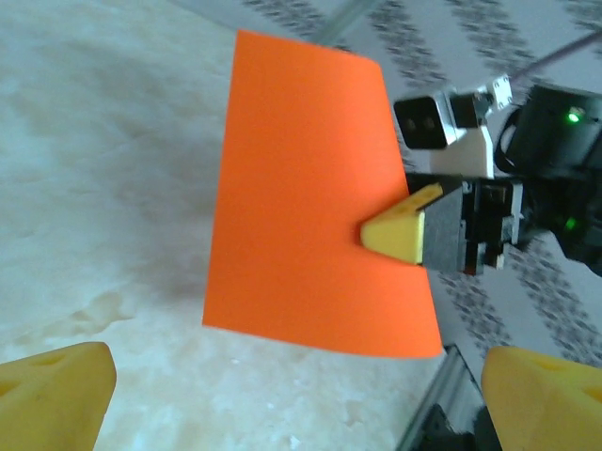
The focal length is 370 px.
1. Of the spot at pixel (26, 198) and the paper near (306, 197), which lies nearer to the camera?
paper near (306, 197)
2. What's the camera's distance to the spot at pixel (270, 229) in cm? Round it.
22
3. Quick one: depth of the spot at pixel (584, 316) in cm? Round it.
64
4. Find out if the spot at pixel (86, 409) is farther than 3 centimetres from the camera
Yep.
5. From where this photo was taken, how far away is the spot at pixel (312, 403) in cm? Round it.
39
6. How distant is the spot at pixel (329, 330) from the spot at pixel (86, 409) in cm? Round it.
16
